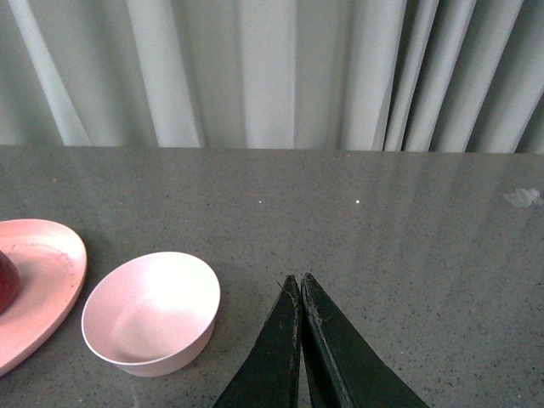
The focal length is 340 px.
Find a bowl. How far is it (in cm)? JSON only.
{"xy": [148, 319], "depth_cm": 33.7}
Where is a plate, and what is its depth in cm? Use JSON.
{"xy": [48, 254], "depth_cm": 40.7}
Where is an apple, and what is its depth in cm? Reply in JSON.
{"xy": [8, 269], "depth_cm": 33.9}
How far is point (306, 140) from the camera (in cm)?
63.4
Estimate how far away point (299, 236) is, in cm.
43.9
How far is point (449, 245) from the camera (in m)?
0.426
